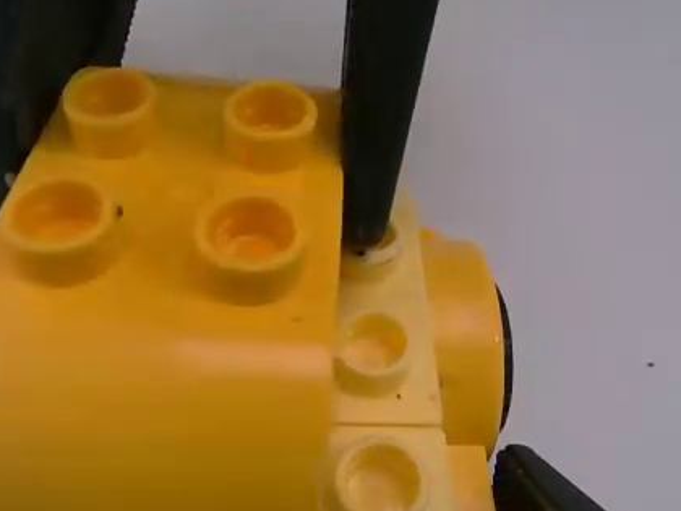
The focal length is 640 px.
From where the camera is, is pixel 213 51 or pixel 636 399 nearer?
pixel 636 399

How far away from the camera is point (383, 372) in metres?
0.07

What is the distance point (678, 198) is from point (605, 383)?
0.199 ft

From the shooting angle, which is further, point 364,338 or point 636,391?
point 636,391

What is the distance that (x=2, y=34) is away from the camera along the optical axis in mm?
58

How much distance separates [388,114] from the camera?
0.06 metres

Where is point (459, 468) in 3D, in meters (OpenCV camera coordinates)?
(0.014, 0.025, 0.076)

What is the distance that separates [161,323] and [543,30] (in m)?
0.19

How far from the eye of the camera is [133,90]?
0.07 meters

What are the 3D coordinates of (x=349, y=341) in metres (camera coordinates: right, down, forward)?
(0.001, 0.009, 0.068)

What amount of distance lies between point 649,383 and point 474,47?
0.371 feet

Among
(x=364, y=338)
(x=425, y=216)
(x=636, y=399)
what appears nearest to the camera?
(x=364, y=338)

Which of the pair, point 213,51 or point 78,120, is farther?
point 213,51

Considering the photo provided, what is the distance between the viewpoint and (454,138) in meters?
0.17

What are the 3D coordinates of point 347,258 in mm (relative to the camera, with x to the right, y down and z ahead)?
(1, 0, 74)

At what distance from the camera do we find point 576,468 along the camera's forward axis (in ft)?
0.37

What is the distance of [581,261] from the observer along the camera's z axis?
5.60 inches

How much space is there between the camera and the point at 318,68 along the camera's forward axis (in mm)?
181

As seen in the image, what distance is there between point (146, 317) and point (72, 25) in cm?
4.2

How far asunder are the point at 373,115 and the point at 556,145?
0.388ft

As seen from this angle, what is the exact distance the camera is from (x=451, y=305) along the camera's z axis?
7.8 centimetres

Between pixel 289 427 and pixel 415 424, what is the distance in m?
0.02

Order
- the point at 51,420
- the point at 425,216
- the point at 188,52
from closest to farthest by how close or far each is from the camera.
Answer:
the point at 51,420 < the point at 425,216 < the point at 188,52
